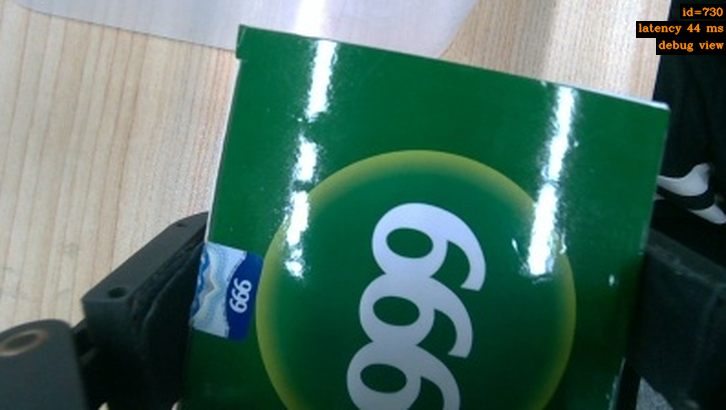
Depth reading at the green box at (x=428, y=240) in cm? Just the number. 7.0
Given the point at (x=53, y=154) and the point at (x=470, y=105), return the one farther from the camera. point at (x=53, y=154)
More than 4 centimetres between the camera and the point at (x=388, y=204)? yes
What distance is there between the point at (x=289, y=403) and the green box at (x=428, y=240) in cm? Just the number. 3.9
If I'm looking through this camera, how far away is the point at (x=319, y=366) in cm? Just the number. 7.1
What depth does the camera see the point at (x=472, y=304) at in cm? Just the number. 7.0
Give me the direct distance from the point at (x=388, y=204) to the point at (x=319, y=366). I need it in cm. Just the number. 3.2
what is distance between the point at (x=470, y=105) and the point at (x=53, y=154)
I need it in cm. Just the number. 14.8
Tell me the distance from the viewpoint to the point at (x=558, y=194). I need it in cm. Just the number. 6.9
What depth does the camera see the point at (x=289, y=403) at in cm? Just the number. 7.1
